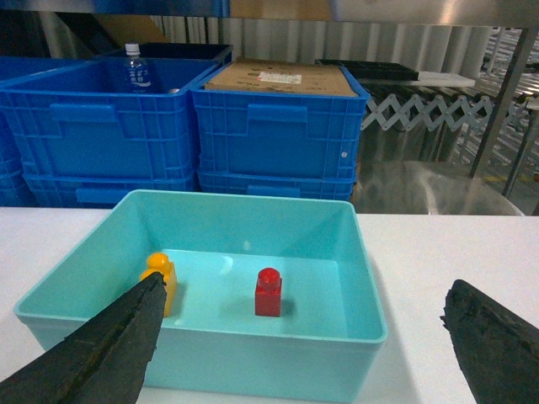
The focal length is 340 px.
Input: Roughly how long would you say the red block is?
(A) 4.8 inches
(B) 2.3 inches
(C) 1.1 inches
Output: B
Input: From the camera, how far is the steel shelf post?
(A) 39.6 inches
(B) 9.8 inches
(C) 24.9 inches
(D) 15.6 inches
Output: A
Input: the red block how wide
(A) 1.2 inches
(B) 1.7 inches
Output: A
